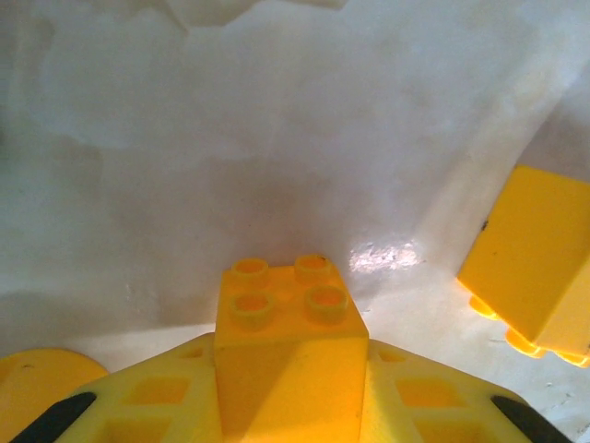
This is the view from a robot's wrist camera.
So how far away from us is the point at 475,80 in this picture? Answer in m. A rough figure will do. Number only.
0.09
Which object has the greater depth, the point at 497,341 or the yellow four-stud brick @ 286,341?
point at 497,341
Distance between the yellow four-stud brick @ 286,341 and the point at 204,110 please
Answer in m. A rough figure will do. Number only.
0.05
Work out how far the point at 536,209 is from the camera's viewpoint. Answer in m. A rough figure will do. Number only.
0.09
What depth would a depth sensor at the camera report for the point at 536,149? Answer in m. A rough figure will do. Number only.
0.10
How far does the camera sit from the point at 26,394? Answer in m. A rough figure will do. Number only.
0.09
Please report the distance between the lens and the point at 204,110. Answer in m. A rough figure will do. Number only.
0.08
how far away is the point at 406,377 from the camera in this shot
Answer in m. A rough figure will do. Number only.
0.07
